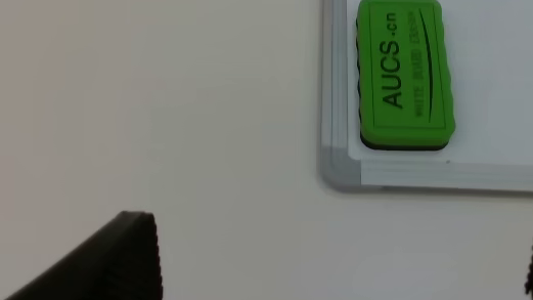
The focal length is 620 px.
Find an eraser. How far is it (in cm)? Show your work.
Pixel: (402, 74)
Opposite edges: (359, 74), (448, 70)
Size in pixels = √((448 - 359)² + (74 - 70)²) = 89 px
Actual size ≈ 5.9 cm
Distance from the camera = focal length · actual size / size in pixels = 620 · 5.9 / 89 = 41.1 cm
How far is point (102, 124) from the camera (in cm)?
40.1
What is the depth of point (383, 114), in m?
0.388
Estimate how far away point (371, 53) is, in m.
0.405
